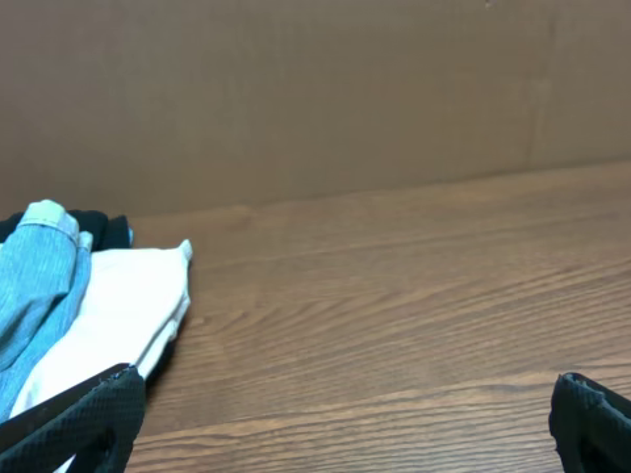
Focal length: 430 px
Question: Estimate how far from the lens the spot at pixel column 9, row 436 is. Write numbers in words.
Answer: seven centimetres

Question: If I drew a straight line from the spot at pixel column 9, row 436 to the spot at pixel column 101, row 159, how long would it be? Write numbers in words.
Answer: fifty-seven centimetres

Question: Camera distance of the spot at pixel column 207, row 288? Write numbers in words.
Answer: forty-four centimetres

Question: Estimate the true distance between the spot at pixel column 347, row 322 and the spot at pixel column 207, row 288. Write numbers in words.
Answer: sixteen centimetres

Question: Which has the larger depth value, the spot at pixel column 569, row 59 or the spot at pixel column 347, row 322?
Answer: the spot at pixel column 569, row 59

